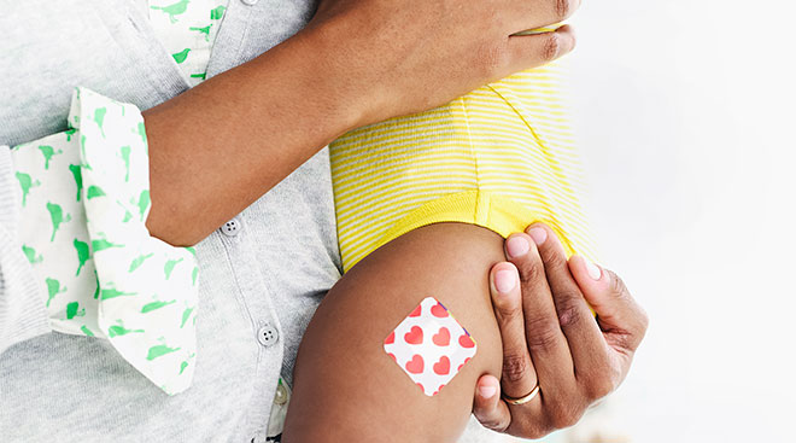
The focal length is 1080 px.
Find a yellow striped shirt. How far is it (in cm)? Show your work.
Location: (463, 168)
Edge pixels: (335, 194), (572, 146)
Apparent span = sqrt((572 - 335)^2 + (194 - 146)^2) = 242 px
Actual span ≈ 14.5 cm
Depth = focal length * actual span / apparent span = 1080 * 14.5 / 242 = 64.7 cm
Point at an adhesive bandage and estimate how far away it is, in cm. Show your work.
Location: (429, 345)
Edge pixels: (420, 302), (440, 389)
Apparent span = sqrt((440 - 420)^2 + (389 - 302)^2) = 89 px
Actual span ≈ 5.0 cm
Depth = focal length * actual span / apparent span = 1080 * 5.0 / 89 = 60.7 cm
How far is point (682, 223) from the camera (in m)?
0.893
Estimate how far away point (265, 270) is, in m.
0.624
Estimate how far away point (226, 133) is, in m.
0.542
